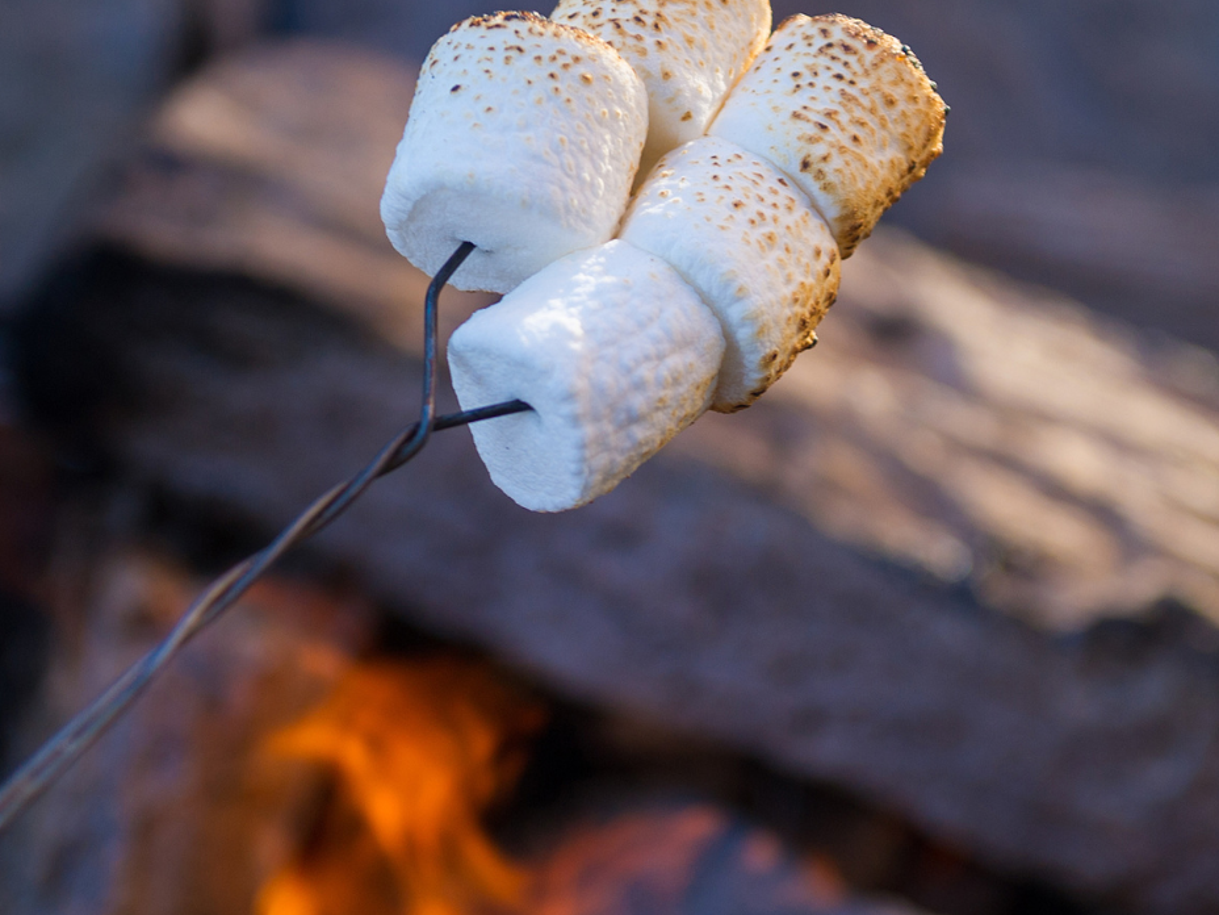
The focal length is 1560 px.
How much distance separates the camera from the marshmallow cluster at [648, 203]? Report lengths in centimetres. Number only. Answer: 18.2
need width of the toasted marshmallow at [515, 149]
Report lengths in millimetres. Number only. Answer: 27
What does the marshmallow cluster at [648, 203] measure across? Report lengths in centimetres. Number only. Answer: 6.3
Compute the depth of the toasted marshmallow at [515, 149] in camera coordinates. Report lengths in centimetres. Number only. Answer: 17.3
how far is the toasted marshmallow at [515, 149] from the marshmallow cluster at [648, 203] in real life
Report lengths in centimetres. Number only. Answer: 1.8
